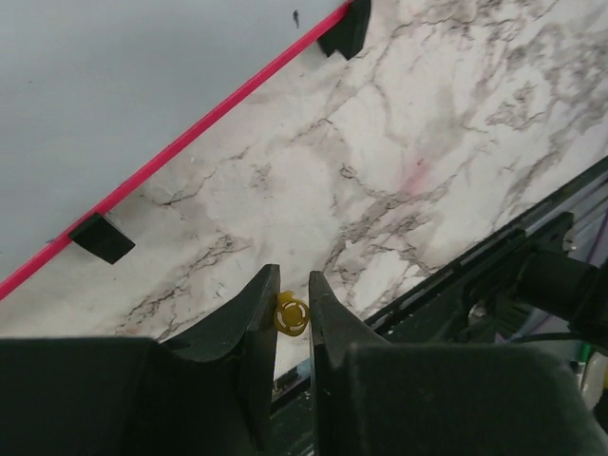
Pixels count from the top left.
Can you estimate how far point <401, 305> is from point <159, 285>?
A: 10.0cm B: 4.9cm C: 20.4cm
C
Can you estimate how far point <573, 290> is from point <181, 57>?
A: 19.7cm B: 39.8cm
B
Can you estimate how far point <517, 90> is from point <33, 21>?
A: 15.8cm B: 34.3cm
B
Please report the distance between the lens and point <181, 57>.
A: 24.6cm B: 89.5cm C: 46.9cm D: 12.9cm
D
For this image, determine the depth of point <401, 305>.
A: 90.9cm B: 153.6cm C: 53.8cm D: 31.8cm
D
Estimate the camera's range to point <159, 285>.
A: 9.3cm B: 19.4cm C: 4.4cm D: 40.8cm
B
